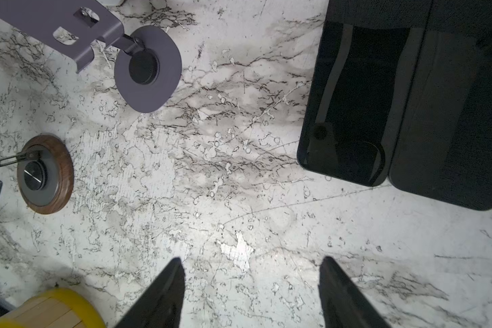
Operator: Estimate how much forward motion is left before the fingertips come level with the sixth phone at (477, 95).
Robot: 9.2 cm.
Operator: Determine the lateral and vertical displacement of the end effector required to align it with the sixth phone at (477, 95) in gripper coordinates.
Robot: Right 16.1 cm; up 4.3 cm.
